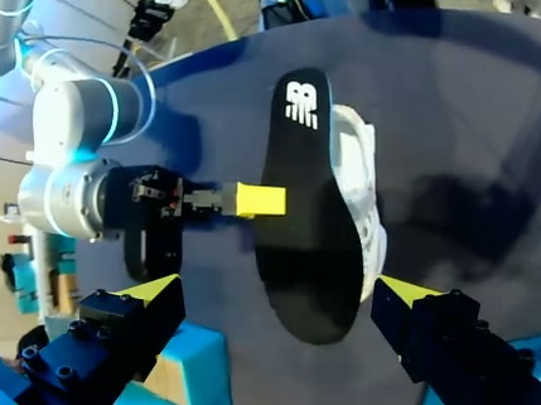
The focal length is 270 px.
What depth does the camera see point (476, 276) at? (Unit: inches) Roughly 12.8 in
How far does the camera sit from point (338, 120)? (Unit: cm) Roughly 32.4 cm
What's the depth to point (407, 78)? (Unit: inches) Roughly 15.0 in
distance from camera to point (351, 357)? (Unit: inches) Roughly 15.8 in
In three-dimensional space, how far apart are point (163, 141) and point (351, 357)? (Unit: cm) Roughly 61.0 cm
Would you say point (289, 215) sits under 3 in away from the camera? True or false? False
